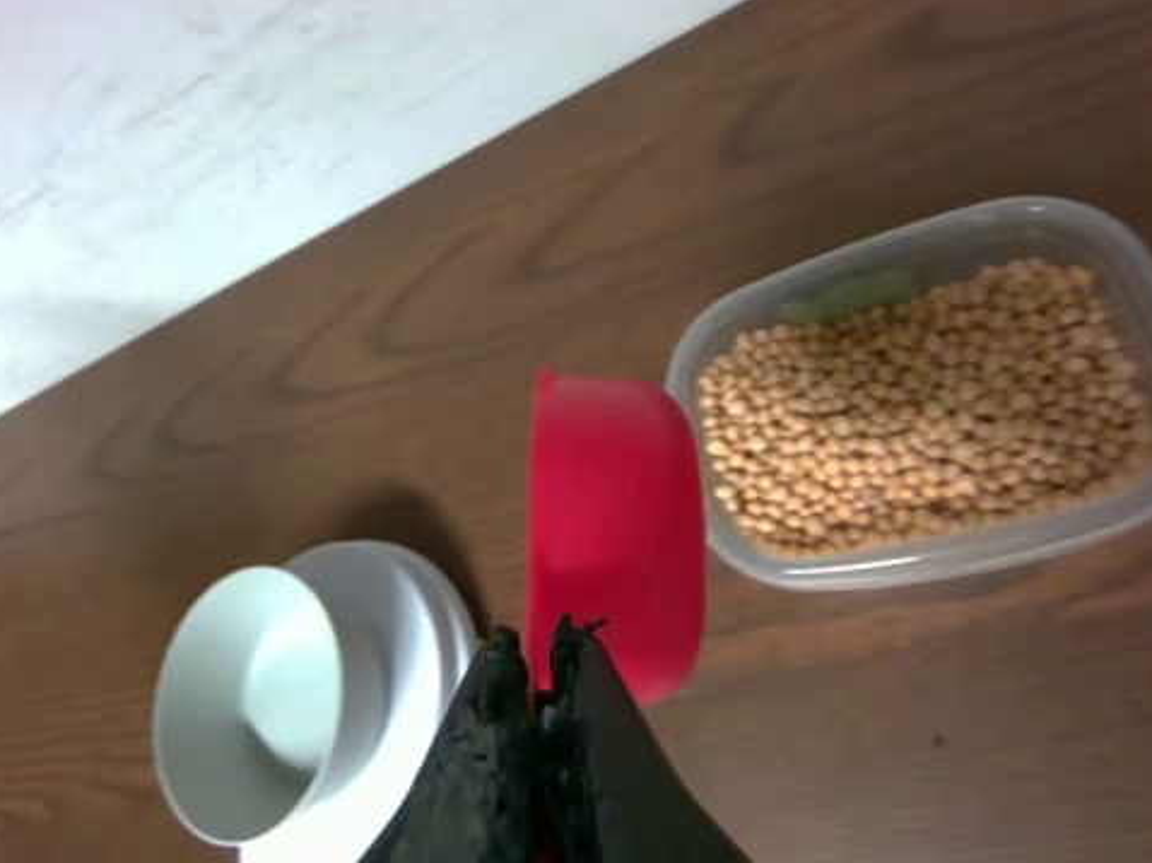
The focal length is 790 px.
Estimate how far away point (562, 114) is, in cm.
48.0
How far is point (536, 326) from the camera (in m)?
0.441
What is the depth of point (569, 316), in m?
0.431
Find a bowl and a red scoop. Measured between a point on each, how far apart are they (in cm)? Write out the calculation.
Bowl: at (271, 690), depth ≈ 40.4 cm
Red scoop: at (618, 550), depth ≈ 10.8 cm
Offset in the image plane ≈ 18.6 cm
Depth offset = 40.4 − 10.8 = 29.6 cm
Distance = √(offset in the image plane² + depth offset²) = √(18.6² + 29.6²) = 35.0 cm
